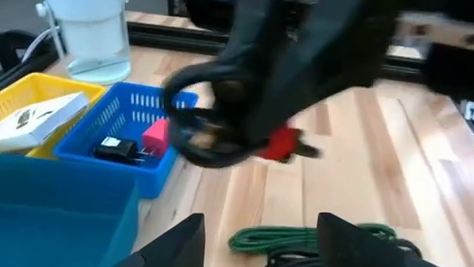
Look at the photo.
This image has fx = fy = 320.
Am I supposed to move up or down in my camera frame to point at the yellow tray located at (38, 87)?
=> Up.
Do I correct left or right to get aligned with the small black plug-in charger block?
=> Left.
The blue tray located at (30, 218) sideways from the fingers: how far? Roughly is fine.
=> Left 0.22m.
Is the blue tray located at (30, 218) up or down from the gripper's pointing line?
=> Down.
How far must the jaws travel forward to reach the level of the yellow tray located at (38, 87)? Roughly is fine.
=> 0.33m.
